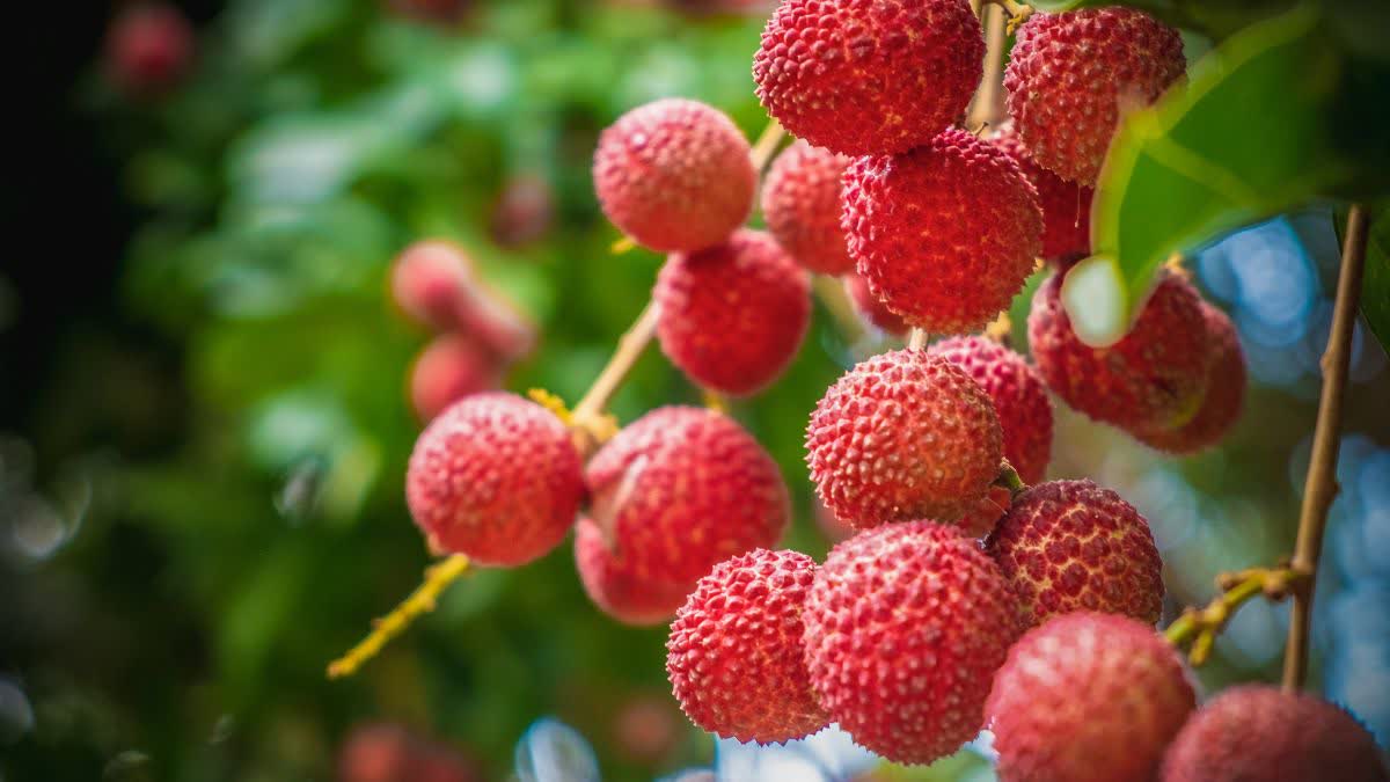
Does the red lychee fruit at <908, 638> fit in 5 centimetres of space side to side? Yes
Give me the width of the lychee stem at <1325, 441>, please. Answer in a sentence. The lychee stem at <1325, 441> measures 0.4 centimetres across.
